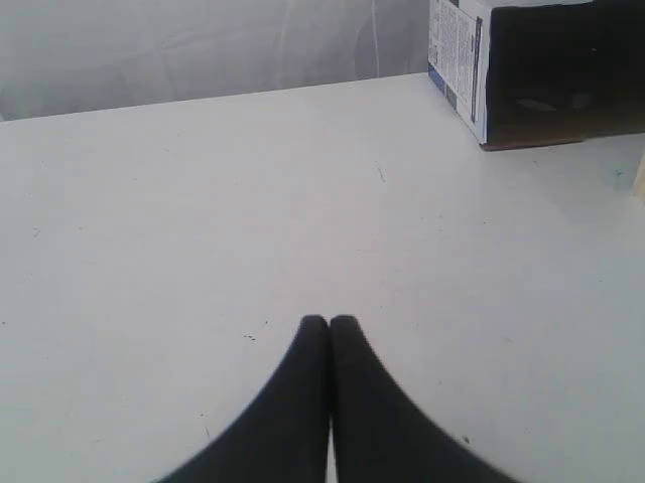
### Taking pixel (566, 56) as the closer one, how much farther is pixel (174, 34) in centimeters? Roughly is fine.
25

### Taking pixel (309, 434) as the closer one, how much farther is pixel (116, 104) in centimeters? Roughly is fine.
70

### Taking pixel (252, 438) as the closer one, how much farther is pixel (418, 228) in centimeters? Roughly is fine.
34

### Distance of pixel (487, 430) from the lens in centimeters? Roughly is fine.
26

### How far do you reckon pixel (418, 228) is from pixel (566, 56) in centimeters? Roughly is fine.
23

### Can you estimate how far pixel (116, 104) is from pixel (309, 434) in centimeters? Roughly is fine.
79

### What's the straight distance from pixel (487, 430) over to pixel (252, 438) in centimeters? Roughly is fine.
23

